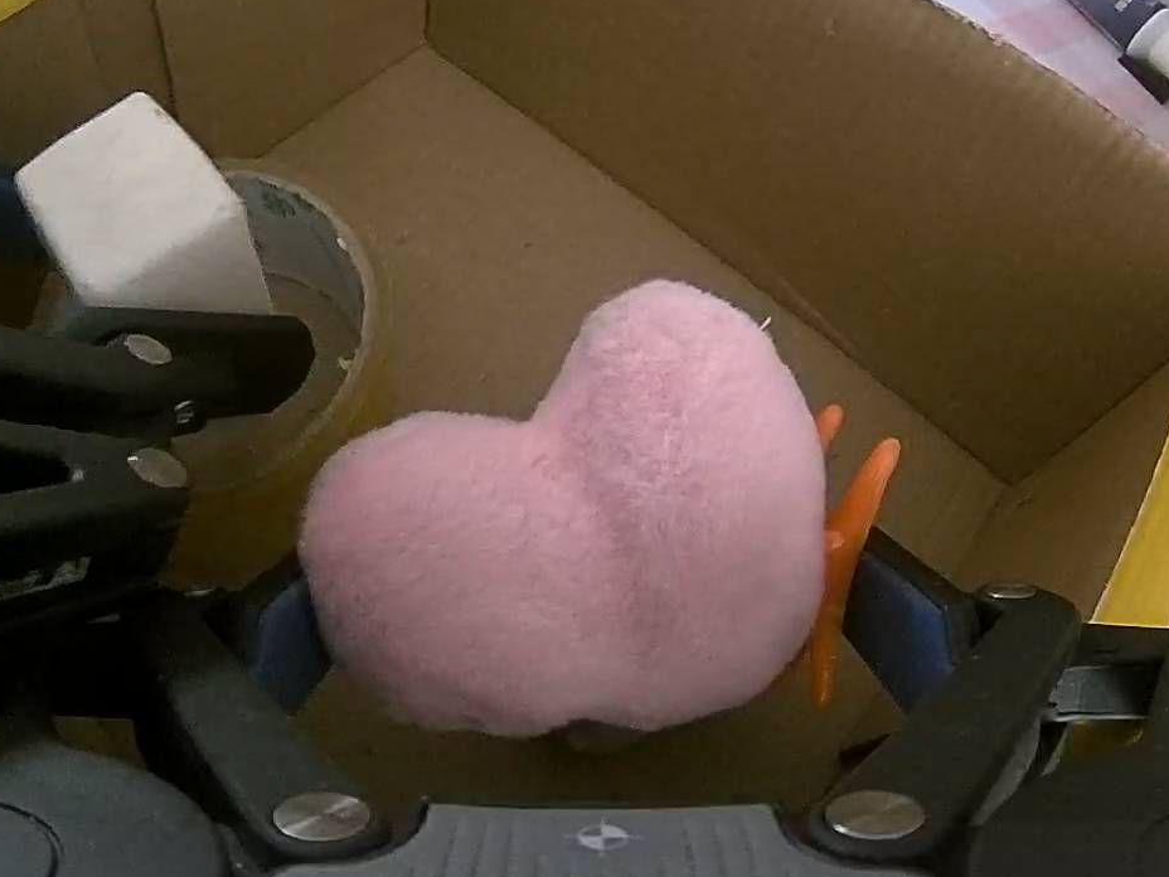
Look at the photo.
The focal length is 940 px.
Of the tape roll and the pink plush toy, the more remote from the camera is the tape roll.
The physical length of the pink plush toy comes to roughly 65 millimeters.
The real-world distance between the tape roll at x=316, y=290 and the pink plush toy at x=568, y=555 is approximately 136 millimeters.
